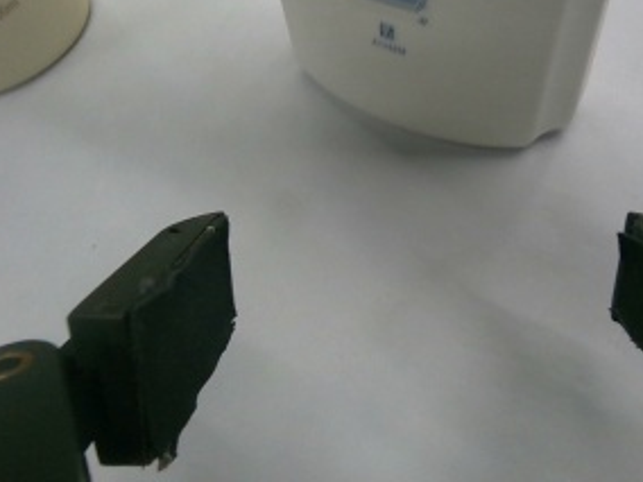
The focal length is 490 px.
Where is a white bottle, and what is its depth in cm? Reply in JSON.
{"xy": [453, 28], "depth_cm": 12.3}
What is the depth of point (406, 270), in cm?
14.2
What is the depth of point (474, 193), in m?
0.151
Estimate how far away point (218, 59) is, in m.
0.187
